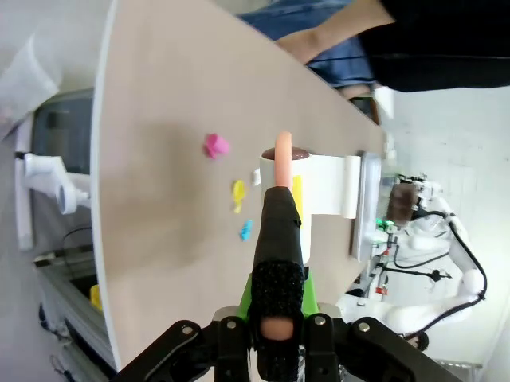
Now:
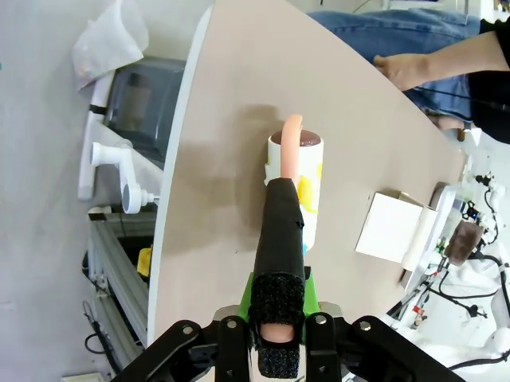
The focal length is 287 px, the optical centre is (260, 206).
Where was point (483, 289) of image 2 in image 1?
[438, 251]
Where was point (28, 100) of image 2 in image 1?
out of view
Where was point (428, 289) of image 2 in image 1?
[384, 269]
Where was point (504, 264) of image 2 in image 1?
[449, 215]
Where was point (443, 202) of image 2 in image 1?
[369, 172]
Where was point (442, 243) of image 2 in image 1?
[384, 223]
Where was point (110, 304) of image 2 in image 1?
[76, 349]
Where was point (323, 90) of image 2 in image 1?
[220, 57]
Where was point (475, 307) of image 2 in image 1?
[436, 272]
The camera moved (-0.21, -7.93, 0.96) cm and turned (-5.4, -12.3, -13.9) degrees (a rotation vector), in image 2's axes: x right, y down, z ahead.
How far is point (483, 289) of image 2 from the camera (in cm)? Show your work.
Same point in image 1: (438, 251)
Lens distortion: too large to triangulate
Estimated depth ≈ 167.6 cm
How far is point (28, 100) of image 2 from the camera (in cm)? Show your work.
Same point in image 1: out of view, so can't triangulate
Estimated depth ≈ 64.1 cm
